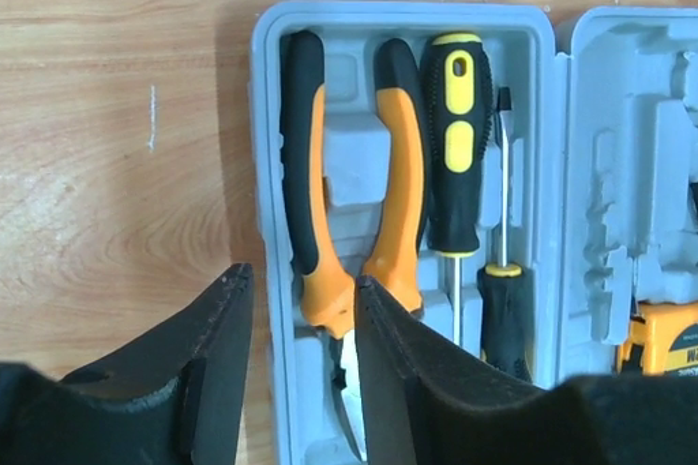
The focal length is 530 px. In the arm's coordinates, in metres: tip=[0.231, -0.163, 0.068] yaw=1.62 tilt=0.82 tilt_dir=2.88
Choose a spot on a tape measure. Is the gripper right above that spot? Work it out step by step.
Tape measure: at (675, 338)
Where the gripper would land: (268, 259)
Error right in the picture ≈ 0.200 m
Error up in the picture ≈ -0.045 m
Picture right, in the arm's axes = (cos(yaw), sin(yaw)) = (cos(1.62), sin(1.62)) = (-0.049, 0.999)
Picture up, in the arm's axes = (-sin(yaw), cos(yaw)) = (-0.999, -0.049)
Move = error right × picture right + error up × picture up = 0.200 × (-0.049, 0.999) + (-0.045) × (-0.999, -0.049) = (0.035, 0.202) m
Target = tip + move = (0.231, -0.163) + (0.035, 0.202) = (0.266, 0.039) m
Length of the move = √(0.035² + 0.202²) = 0.205 m
Lined up (within 0.02 m)? 0.205 ≥ 0.02, so no
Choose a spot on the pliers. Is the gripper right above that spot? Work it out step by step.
Pliers: at (327, 287)
Where the gripper would land: (268, 259)
Error right in the picture ≈ 0.021 m
Error up in the picture ≈ -0.010 m
Picture right, in the arm's axes = (cos(yaw), sin(yaw)) = (cos(1.62), sin(1.62)) = (-0.049, 0.999)
Picture up, in the arm's axes = (-sin(yaw), cos(yaw)) = (-0.999, -0.049)
Move = error right × picture right + error up × picture up = 0.021 × (-0.049, 0.999) + (-0.010) × (-0.999, -0.049) = (0.009, 0.021) m
Target = tip + move = (0.231, -0.163) + (0.009, 0.021) = (0.240, -0.142) m
Length of the move = √(0.009² + 0.021²) = 0.023 m
Lined up (within 0.02 m)? 0.023 ≥ 0.02, so no
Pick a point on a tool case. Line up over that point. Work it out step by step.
Tool case: at (620, 96)
Where the gripper would land: (268, 259)
Error right in the picture ≈ 0.167 m
Error up in the picture ≈ 0.068 m
Picture right, in the arm's axes = (cos(yaw), sin(yaw)) = (cos(1.62), sin(1.62)) = (-0.049, 0.999)
Picture up, in the arm's axes = (-sin(yaw), cos(yaw)) = (-0.999, -0.049)
Move = error right × picture right + error up × picture up = 0.167 × (-0.049, 0.999) + 0.068 × (-0.999, -0.049) = (-0.076, 0.164) m
Target = tip + move = (0.231, -0.163) + (-0.076, 0.164) = (0.155, 0.001) m
Length of the move = √((-0.076)² + 0.164²) = 0.181 m
Lined up before the move (within 0.02 m)? 0.181 ≥ 0.02, so no
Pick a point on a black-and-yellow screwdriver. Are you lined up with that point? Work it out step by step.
Black-and-yellow screwdriver: at (457, 82)
Where the gripper would land: (268, 259)
Error right in the picture ≈ 0.067 m
Error up in the picture ≈ 0.064 m
Picture right, in the arm's axes = (cos(yaw), sin(yaw)) = (cos(1.62), sin(1.62)) = (-0.049, 0.999)
Picture up, in the arm's axes = (-sin(yaw), cos(yaw)) = (-0.999, -0.049)
Move = error right × picture right + error up × picture up = 0.067 × (-0.049, 0.999) + 0.064 × (-0.999, -0.049) = (-0.067, 0.064) m
Target = tip + move = (0.231, -0.163) + (-0.067, 0.064) = (0.164, -0.099) m
Length of the move = √((-0.067)² + 0.064²) = 0.093 m
Lined up (within 0.02 m)? 0.093 ≥ 0.02, so no
